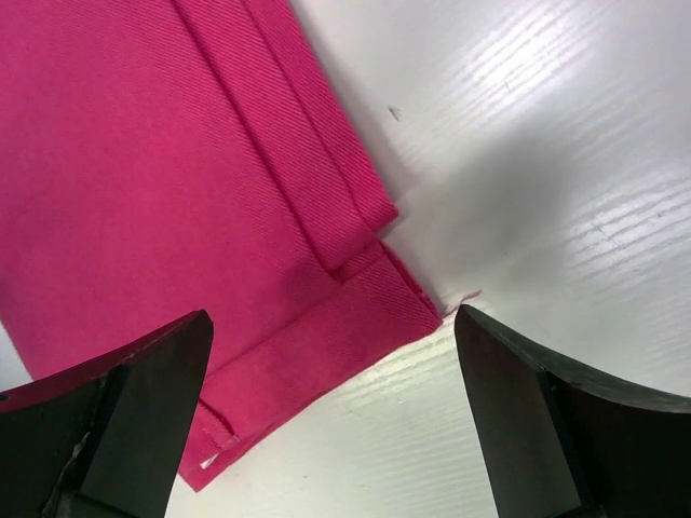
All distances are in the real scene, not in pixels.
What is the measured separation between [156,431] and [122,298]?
141 mm

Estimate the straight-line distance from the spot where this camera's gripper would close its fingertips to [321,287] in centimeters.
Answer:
3.6

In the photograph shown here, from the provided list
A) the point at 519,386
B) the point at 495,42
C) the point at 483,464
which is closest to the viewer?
the point at 519,386

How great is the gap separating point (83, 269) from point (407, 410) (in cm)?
18.9

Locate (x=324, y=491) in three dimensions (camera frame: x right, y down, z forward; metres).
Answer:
(-0.013, 0.132, 0.244)

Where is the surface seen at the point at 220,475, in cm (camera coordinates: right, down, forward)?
(-8.0, 13.5, 26.7)

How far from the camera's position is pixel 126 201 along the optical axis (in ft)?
0.686

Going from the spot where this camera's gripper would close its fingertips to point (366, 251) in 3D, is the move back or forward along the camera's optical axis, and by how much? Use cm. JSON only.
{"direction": "forward", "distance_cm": 3.1}

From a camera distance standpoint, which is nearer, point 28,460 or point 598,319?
point 28,460

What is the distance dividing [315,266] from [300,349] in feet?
0.143

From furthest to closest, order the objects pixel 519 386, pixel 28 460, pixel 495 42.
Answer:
pixel 495 42 > pixel 519 386 > pixel 28 460

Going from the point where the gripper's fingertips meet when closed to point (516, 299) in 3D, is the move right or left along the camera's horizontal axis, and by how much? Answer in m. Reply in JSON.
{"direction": "right", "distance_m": 0.075}

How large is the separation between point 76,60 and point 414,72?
0.159m

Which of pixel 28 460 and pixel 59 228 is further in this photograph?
pixel 59 228

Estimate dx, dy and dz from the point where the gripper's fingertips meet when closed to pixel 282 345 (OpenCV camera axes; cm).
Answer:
(-2.5, 2.0, 5.2)

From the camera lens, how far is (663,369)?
0.544 feet

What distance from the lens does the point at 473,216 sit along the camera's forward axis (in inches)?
6.75

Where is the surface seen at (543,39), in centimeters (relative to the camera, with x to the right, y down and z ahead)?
(6.8, -7.8, 14.7)

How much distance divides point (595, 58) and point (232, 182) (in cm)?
14.4

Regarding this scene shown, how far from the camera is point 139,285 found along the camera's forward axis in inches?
8.62

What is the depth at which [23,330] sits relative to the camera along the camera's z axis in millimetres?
265

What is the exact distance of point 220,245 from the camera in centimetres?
19.5

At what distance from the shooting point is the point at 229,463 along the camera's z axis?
0.806 ft

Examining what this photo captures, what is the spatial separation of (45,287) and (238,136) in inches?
6.40

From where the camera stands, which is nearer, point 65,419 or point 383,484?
point 65,419

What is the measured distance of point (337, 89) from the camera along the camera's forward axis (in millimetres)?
175

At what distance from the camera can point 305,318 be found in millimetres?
193
